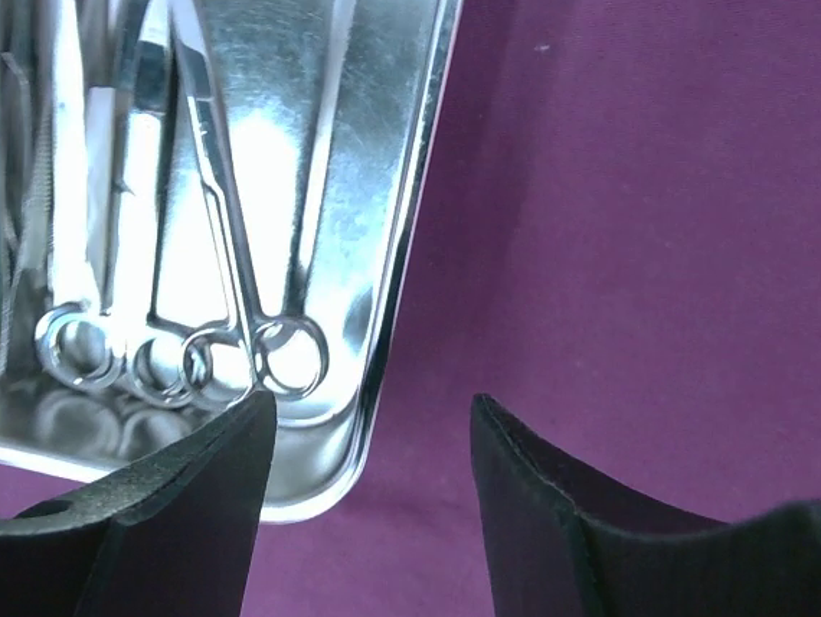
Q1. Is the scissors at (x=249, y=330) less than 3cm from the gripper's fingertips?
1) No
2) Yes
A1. 1)

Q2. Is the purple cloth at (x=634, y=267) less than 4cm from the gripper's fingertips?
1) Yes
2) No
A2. 2)

